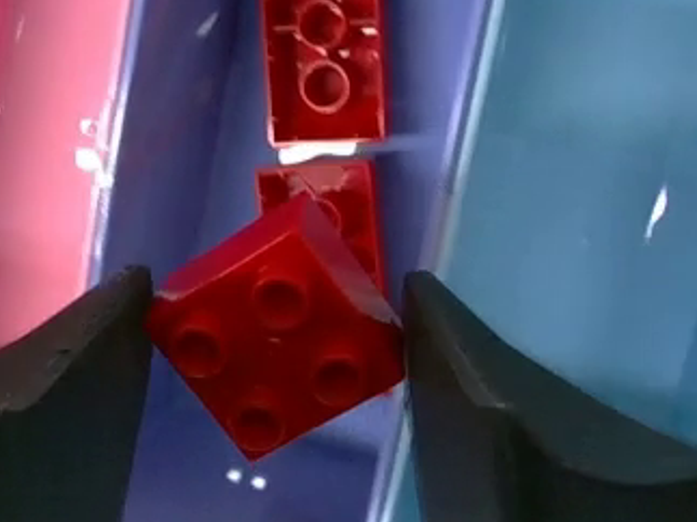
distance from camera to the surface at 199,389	0.14 m.
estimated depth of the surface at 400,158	0.24 m.
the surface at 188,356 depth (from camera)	0.14 m.
